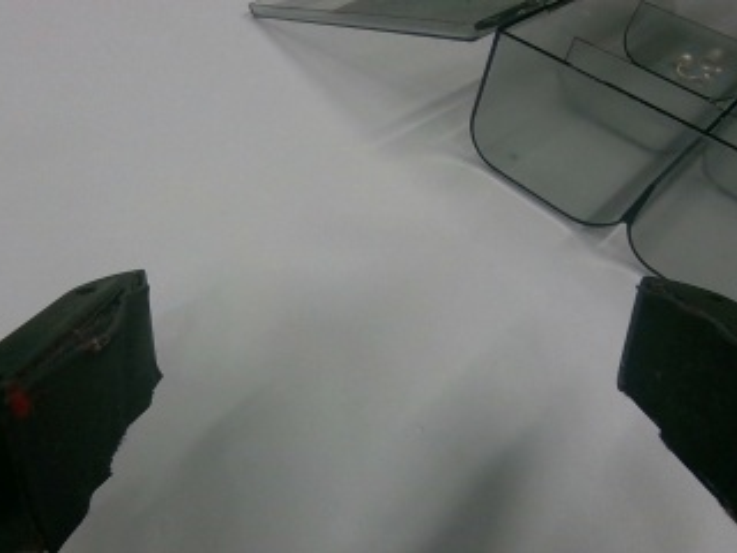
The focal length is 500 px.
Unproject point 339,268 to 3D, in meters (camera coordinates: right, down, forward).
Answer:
(-0.008, -0.002, 0.143)

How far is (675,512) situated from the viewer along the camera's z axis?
4.45 inches

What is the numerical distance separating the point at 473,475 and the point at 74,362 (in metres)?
0.085

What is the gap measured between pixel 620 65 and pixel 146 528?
0.259 m

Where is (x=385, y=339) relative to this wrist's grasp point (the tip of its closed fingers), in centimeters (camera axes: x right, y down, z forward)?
(0.1, 0.9, 1.7)

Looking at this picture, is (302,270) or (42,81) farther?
(42,81)

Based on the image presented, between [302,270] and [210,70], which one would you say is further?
[210,70]

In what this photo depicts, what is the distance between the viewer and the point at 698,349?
3.04 inches

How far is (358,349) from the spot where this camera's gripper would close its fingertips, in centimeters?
1.9

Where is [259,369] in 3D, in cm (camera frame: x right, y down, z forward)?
(-2.7, 2.3, 12.1)

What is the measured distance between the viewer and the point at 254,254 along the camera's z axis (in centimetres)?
14.2

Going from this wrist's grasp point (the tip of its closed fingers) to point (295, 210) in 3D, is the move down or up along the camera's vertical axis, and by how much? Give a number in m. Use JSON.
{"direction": "up", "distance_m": 0.028}

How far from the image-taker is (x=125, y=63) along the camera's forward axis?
19.4cm

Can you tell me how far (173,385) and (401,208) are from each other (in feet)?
0.287

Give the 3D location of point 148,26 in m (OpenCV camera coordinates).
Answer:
(-0.097, -0.110, 0.213)

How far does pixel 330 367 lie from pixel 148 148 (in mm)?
101

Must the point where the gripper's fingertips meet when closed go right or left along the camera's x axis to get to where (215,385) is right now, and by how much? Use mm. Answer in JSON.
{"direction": "left", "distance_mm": 40}

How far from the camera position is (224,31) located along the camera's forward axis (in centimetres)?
21.9

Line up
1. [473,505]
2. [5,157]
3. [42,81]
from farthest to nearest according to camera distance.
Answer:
[42,81] → [5,157] → [473,505]

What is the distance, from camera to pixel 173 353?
0.395 ft

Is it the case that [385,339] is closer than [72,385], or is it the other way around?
[72,385]

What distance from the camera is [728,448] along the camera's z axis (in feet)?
0.240

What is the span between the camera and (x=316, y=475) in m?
0.107

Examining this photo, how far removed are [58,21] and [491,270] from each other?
0.210 meters

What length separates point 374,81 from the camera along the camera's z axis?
0.677 ft

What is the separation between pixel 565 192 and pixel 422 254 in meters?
0.054

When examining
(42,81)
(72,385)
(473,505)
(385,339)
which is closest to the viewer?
(72,385)
